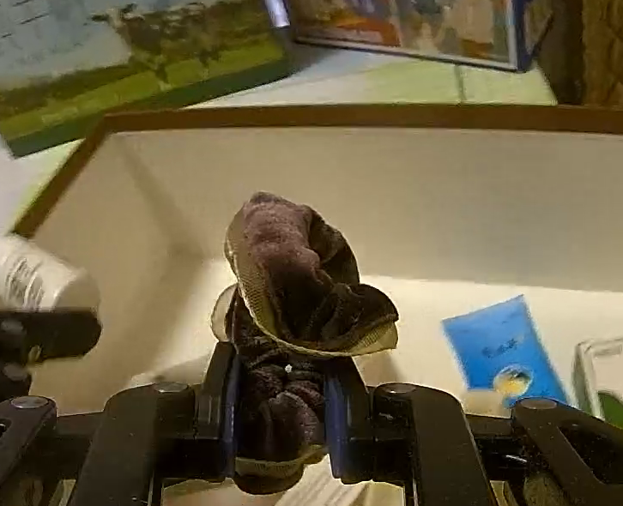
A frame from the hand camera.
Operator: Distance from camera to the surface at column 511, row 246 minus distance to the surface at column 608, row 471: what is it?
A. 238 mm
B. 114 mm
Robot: A
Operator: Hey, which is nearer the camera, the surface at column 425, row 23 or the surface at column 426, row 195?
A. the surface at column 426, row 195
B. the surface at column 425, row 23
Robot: A
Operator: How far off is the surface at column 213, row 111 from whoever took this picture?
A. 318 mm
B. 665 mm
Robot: A
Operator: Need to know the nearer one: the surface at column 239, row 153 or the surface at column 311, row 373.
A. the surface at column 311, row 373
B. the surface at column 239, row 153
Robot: A
